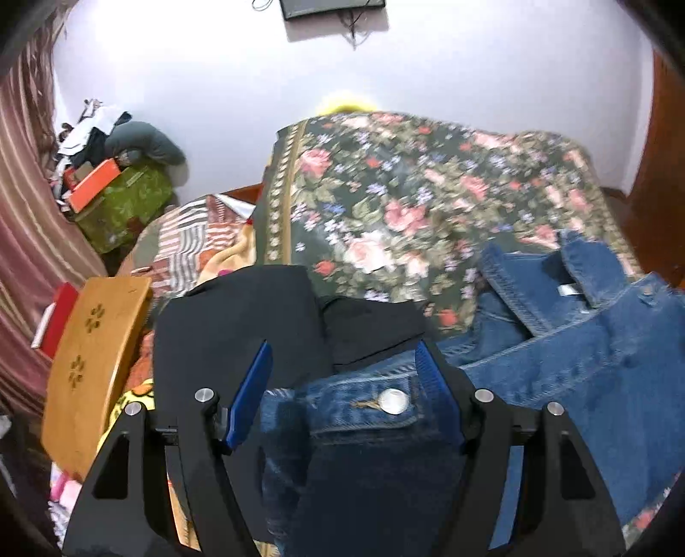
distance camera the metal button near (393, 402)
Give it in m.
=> 0.136
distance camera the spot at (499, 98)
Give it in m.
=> 0.865
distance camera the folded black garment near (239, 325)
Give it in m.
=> 0.208
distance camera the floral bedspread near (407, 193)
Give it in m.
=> 0.345
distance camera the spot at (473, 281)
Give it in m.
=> 0.231
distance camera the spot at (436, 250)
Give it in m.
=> 0.288
